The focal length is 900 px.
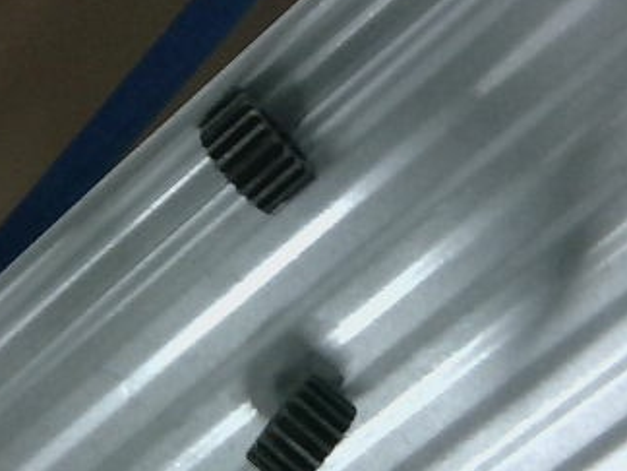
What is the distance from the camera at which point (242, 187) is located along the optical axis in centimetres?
16.4

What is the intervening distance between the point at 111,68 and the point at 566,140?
92 mm

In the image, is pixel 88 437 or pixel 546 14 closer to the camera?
pixel 546 14

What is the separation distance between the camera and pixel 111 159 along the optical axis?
18.6 centimetres

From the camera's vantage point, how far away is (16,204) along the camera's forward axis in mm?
189

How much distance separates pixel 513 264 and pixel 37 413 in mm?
105

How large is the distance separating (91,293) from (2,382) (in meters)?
0.029

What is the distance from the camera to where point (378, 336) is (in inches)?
7.27

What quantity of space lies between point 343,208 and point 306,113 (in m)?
0.020

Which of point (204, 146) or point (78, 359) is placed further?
point (78, 359)

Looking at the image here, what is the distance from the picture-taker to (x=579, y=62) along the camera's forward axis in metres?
0.173

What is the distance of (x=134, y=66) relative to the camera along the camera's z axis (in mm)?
182

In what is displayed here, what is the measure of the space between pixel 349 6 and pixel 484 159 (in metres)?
0.040

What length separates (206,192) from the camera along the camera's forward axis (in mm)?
183

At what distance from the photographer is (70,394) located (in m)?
0.193

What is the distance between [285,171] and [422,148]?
0.101ft

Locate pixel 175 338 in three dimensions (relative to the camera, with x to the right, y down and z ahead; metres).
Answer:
(-0.029, 0.022, 0.189)

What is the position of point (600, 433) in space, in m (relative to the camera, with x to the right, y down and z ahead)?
(0.058, 0.040, 0.183)

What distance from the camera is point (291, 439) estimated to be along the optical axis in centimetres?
17.6

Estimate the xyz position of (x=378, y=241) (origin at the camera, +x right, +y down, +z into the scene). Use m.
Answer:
(0.013, 0.001, 0.182)
